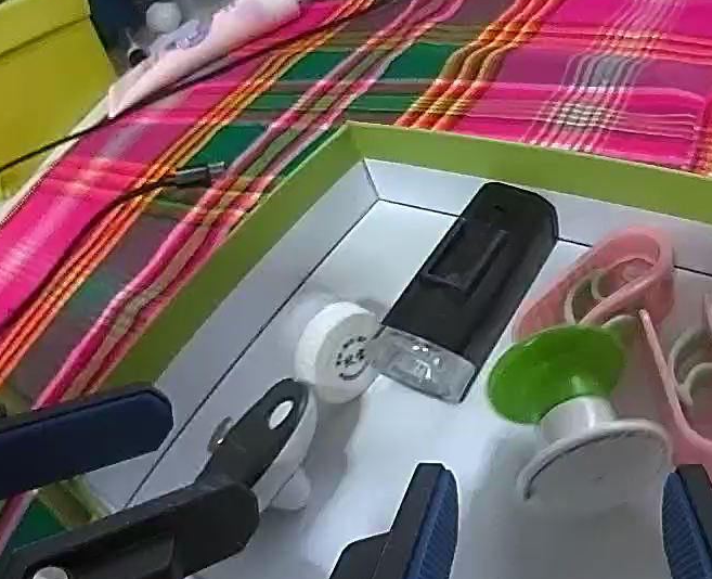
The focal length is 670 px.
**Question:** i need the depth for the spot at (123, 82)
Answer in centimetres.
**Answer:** 43.9

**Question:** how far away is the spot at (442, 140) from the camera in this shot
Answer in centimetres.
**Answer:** 20.1

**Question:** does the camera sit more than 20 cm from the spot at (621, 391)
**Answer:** no

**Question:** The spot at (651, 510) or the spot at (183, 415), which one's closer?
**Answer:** spot at (651, 510)

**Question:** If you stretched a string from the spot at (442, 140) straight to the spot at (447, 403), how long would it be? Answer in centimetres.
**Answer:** 8.1

